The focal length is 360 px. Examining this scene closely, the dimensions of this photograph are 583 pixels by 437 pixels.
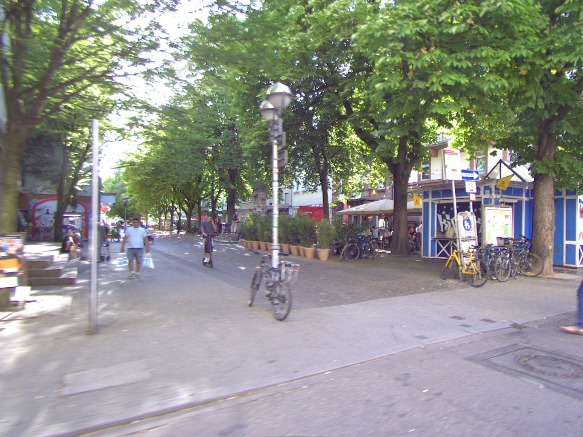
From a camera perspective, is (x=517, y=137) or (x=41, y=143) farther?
(x=41, y=143)

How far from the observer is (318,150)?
68.6 feet

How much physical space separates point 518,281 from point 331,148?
15.7m

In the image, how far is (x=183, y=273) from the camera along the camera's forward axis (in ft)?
35.2

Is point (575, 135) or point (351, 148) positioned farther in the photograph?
point (351, 148)

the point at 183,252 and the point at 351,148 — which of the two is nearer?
the point at 183,252

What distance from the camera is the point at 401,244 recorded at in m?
16.4

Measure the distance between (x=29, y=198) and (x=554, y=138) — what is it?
1288 inches

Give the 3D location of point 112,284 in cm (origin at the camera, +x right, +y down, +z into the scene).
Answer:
(-429, 152, 868)

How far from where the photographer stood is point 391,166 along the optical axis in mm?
16991

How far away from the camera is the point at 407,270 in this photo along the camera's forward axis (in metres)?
11.1

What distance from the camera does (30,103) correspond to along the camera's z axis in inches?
236

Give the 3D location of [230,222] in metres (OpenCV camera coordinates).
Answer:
(-5.24, 0.31, 31.07)

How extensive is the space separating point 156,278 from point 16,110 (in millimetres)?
4945

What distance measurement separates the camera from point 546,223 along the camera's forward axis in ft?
36.8

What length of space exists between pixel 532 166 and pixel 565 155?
871 millimetres

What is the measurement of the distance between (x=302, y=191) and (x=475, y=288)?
39.8 metres

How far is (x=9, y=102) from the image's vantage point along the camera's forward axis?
19.8 ft

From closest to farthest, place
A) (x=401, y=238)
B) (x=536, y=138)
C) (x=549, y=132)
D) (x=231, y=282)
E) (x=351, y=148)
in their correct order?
(x=231, y=282) → (x=549, y=132) → (x=536, y=138) → (x=401, y=238) → (x=351, y=148)

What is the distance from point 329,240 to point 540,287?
8494mm

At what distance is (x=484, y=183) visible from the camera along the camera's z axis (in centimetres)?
1296

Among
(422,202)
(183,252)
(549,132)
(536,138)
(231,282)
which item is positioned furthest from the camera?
(183,252)

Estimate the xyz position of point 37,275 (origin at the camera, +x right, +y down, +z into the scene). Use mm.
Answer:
(-6052, 1311, 8667)
